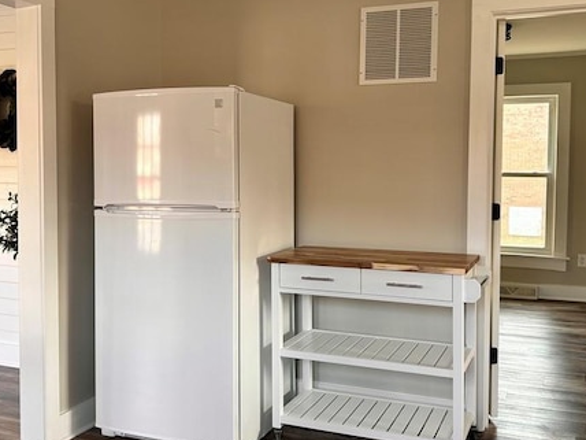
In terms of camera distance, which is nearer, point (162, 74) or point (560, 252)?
point (162, 74)

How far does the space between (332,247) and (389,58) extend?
100 centimetres

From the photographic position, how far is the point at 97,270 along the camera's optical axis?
10.0 feet

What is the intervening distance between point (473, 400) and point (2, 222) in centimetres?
305

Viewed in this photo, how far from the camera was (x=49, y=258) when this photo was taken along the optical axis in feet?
9.81

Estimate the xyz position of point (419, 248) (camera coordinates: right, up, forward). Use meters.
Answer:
(0.62, -0.14, 3.17)

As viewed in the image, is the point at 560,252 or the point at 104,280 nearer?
the point at 104,280

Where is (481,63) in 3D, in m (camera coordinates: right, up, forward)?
(0.88, 0.73, 2.96)

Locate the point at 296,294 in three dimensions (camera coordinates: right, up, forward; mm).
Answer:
(17, -356, 3134)

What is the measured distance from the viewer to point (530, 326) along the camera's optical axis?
520 centimetres

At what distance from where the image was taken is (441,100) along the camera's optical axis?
3077 millimetres

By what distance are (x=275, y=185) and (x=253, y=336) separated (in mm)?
723

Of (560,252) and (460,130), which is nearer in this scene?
(460,130)

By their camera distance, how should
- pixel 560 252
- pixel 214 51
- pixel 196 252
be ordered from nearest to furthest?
pixel 196 252 → pixel 214 51 → pixel 560 252

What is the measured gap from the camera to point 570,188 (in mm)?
6062

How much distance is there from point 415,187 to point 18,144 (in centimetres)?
190

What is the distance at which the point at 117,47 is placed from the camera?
3360 millimetres

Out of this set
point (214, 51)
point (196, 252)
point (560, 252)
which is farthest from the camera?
point (560, 252)

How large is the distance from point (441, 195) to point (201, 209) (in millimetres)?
1160

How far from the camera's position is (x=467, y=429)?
285 cm

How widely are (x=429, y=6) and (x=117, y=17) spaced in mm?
1618

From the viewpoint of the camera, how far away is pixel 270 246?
10.2 feet

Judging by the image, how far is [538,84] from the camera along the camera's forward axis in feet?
20.0
